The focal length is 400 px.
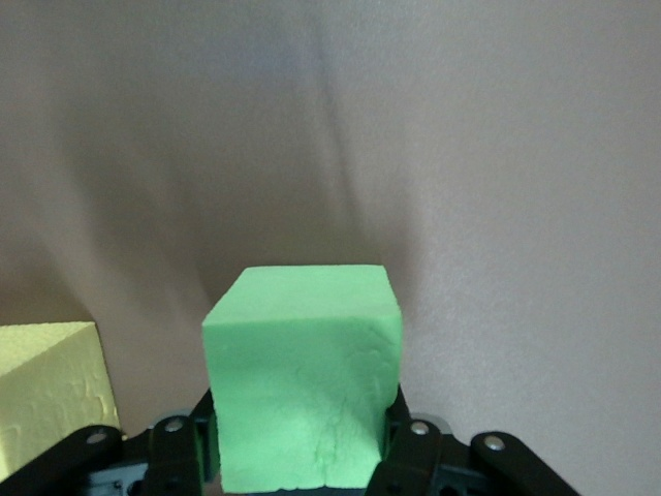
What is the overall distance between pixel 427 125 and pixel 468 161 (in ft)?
0.074

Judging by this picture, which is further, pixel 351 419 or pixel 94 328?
pixel 94 328

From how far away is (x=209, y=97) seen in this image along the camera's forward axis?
0.163m

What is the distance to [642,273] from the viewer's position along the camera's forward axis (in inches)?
6.63

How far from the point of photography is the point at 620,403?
0.595 feet

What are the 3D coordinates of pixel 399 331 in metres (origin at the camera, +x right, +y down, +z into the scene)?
(0.020, 0.023, 0.120)

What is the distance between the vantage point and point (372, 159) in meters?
0.165

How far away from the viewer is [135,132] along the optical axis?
0.551ft

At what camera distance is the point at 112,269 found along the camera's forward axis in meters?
0.182

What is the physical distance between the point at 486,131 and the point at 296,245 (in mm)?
91

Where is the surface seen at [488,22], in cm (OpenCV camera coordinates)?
(5.9, -8.8, 15.1)

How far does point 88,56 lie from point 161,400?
15.7 cm

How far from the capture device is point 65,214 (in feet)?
0.582

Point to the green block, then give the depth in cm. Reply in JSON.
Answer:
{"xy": [302, 376], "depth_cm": 12.1}

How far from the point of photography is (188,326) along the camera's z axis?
0.609 ft

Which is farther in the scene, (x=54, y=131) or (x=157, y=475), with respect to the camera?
(x=54, y=131)

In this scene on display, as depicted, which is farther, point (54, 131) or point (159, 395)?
point (159, 395)

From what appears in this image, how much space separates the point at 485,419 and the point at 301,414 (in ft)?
0.352
